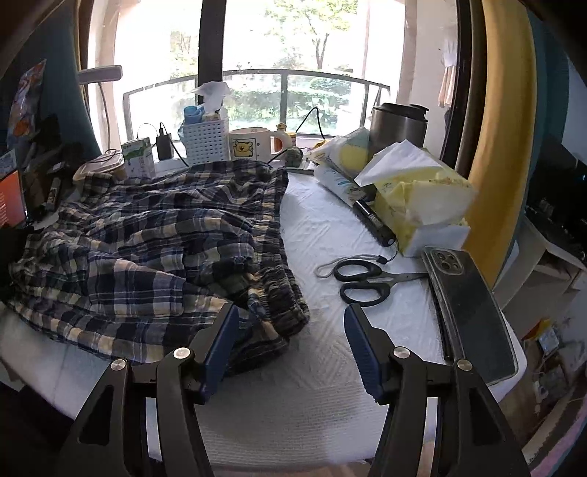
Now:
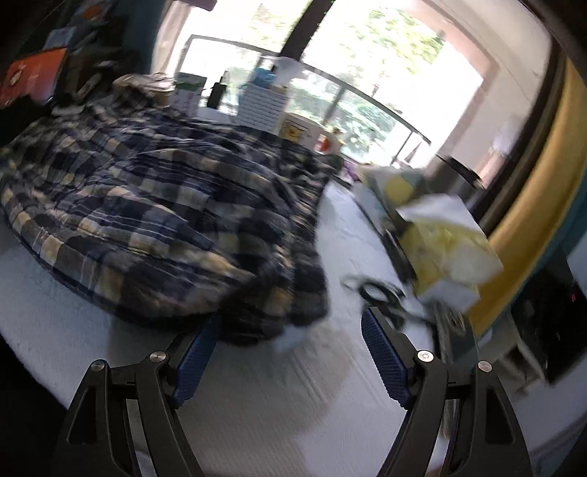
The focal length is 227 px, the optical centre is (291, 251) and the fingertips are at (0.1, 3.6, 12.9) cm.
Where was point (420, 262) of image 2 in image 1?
[394, 218]
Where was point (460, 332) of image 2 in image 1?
[456, 273]
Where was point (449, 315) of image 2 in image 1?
[439, 260]
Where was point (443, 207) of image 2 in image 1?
[392, 159]
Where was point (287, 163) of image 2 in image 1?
[243, 181]
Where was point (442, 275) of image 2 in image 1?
[415, 225]
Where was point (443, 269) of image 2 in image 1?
[413, 219]
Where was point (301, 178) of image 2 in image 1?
[256, 192]
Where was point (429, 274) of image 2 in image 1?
[404, 228]
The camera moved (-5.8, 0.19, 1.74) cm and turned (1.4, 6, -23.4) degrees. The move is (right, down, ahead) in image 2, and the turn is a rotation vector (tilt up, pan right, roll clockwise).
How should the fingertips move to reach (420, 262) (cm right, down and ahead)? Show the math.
Same point in image 1: (394, 218)
Lens distortion: too large to triangulate
Estimated depth ≈ 24.7 cm
Right of the camera ≈ 15.9 cm
Down from the camera ≈ 1.4 cm
Offset = (right, down, depth) − fingertips = (15.9, 1.4, 24.7) − (0.1, 3.6, 12.9) = (15.8, -2.2, 11.8) cm
If I closed now, would that point be between the fingertips? no
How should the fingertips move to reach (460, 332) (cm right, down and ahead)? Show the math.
Same point in image 1: (456, 273)
Lens distortion: too large to triangulate
Estimated depth ≈ 18.4 cm
Right of the camera ≈ 18.5 cm
Down from the camera ≈ 8.9 cm
Offset = (right, down, depth) − fingertips = (18.5, 8.9, 18.4) − (0.1, 3.6, 12.9) = (18.4, 5.3, 5.5) cm
If I closed now, would that point be between the fingertips? no
